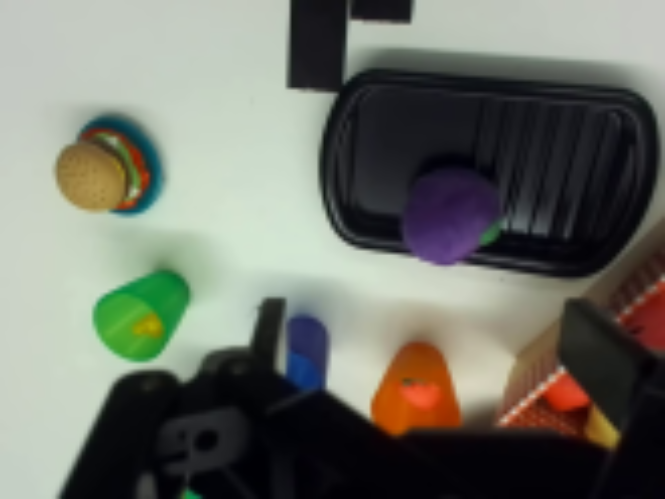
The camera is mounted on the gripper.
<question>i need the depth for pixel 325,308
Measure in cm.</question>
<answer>Around 52.6 cm.</answer>
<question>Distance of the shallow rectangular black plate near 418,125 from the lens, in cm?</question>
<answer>Around 43.5 cm.</answer>
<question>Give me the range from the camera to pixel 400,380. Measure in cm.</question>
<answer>Around 44.0 cm.</answer>
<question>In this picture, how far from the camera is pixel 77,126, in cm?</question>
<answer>Around 50.9 cm.</answer>
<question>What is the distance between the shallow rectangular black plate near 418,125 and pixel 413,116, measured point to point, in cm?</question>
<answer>Around 0.8 cm.</answer>
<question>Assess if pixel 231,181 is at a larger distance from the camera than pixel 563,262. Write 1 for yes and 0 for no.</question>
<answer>1</answer>
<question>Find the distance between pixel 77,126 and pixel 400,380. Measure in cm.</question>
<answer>Around 40.2 cm.</answer>
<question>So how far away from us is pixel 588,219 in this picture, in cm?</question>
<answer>Around 43.3 cm.</answer>
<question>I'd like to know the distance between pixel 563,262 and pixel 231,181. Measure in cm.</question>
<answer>Around 30.9 cm.</answer>
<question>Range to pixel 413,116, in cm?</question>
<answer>Around 43.3 cm.</answer>
